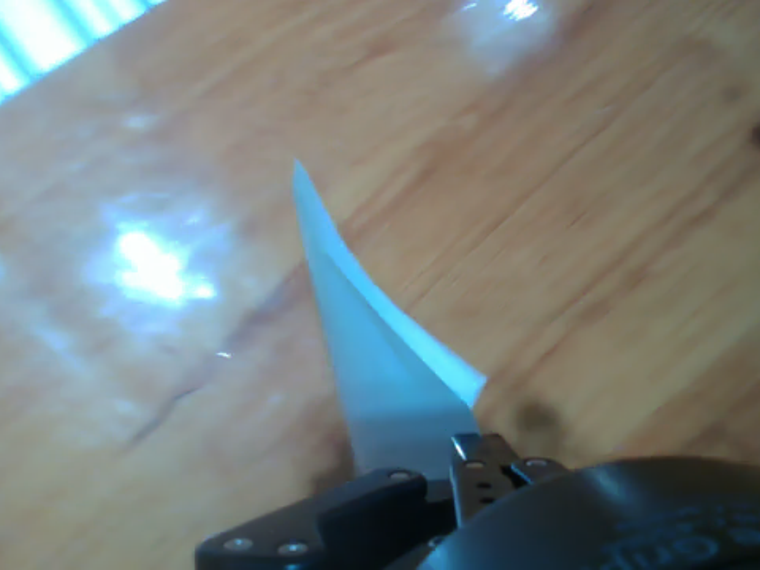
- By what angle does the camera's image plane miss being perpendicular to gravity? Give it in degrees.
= 13
